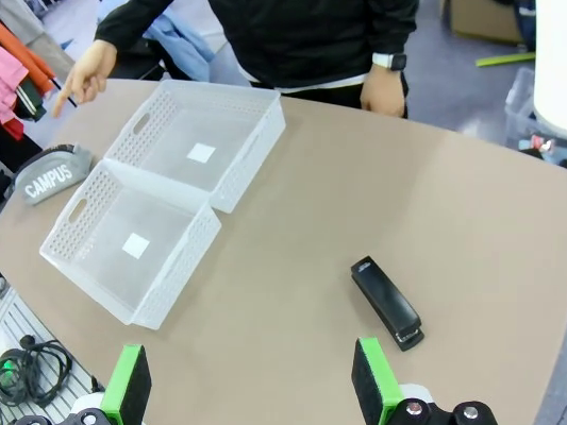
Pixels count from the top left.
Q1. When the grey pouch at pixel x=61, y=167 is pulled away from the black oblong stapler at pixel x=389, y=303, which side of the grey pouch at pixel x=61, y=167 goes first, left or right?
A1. Left.

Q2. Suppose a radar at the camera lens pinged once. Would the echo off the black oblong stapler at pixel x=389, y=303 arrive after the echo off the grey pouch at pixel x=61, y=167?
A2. No.

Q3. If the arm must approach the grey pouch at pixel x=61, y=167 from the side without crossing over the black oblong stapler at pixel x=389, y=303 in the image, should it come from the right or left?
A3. Left.

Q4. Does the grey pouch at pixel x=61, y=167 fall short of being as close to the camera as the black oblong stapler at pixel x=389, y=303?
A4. Yes.

